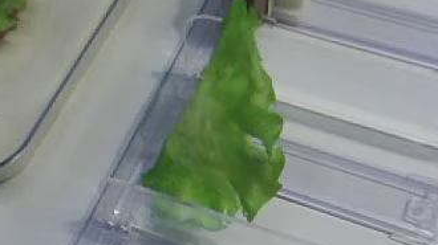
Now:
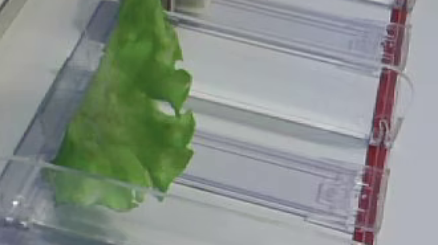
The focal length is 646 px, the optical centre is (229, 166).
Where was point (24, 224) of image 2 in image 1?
[124, 228]
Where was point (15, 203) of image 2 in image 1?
[116, 212]
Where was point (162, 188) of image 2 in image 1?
[251, 214]
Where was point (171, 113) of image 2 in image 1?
[263, 149]
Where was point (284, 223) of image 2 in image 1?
[368, 241]
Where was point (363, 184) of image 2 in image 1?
out of view
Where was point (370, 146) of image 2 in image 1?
out of view
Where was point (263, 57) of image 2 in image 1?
[358, 63]
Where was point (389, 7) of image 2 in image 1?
out of view
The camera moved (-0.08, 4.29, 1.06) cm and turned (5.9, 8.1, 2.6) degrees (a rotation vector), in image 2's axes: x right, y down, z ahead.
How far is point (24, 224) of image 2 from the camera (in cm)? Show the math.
Match in image 1: (124, 228)
Lens distortion: small
Corrected for the turn = (124, 228) rotated by (-5.9, -8.1, -2.6) degrees = (30, 307)
Parallax in y = 307 − 224 = 83 px
Pixels from centre = 307 − 166 = 141 px
Depth = (focal length × move down − pixels from centre × move ahead) / parallax = (646 × 4.29 − 141 × 1.06) / 83 = (2771.34 − 149.46) / 83 = 2621.88 / 83 = 31.6 cm
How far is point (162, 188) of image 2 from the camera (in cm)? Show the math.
Match in image 1: (251, 214)
Lens distortion: small
Corrected for the turn = (251, 214) rotated by (-5.9, -8.1, -2.6) degrees = (163, 283)
Parallax in y = 283 − 188 = 95 px
Pixels from centre = 283 − 166 = 117 px
Depth = (focal length × move down − pixels from centre × move ahead) / parallax = (646 × 4.29 − 117 × 1.06) / 95 = (2771.34 − 124.02) / 95 = 2647.32 / 95 = 27.9 cm
